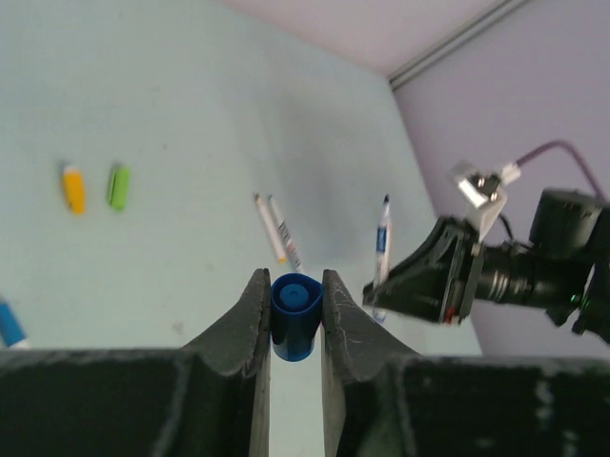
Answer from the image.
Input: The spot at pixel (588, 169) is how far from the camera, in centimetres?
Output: ~70.0 centimetres.
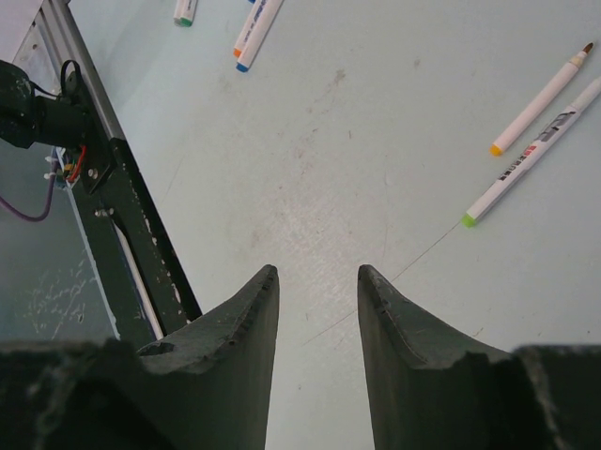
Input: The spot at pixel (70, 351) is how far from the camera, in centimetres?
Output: ~3.7 centimetres.
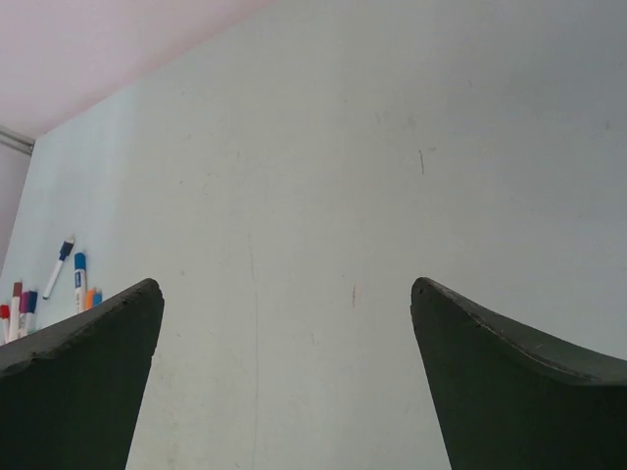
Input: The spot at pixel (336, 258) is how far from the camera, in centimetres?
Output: ~41.4 centimetres.
